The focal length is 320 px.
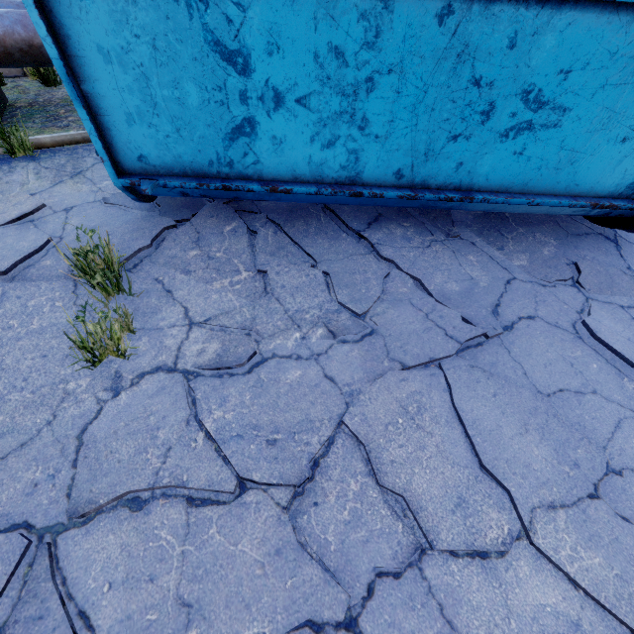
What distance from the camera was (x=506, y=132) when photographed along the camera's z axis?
247 cm

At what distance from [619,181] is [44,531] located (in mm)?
4858

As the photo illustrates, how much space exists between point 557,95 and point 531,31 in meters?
0.52

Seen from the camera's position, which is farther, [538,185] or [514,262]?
[514,262]

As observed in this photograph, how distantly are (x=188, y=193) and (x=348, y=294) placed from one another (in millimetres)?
1815

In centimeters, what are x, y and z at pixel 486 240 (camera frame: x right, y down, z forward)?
(192, -87, 359)

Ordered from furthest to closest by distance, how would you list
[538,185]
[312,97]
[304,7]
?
[538,185]
[312,97]
[304,7]

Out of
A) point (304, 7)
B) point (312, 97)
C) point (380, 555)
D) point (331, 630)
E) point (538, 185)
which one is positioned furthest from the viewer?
point (538, 185)

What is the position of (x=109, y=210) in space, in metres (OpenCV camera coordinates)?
(-2.32, -1.19, 3.54)

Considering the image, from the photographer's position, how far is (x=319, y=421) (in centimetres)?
207

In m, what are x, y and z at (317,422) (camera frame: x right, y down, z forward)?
(0.00, 0.69, 2.06)

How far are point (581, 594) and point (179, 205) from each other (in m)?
4.44

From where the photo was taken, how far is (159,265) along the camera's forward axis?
300 cm

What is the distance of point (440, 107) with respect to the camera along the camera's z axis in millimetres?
2328

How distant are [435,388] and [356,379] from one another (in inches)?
22.4

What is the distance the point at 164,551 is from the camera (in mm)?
1599

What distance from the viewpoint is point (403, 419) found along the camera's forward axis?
211 cm

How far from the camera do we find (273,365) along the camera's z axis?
7.77 ft

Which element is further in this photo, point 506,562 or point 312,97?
point 312,97

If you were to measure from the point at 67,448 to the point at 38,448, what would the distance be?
0.17 m

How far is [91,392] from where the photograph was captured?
214 centimetres

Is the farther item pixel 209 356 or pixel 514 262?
pixel 514 262

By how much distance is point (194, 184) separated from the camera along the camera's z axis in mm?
2727
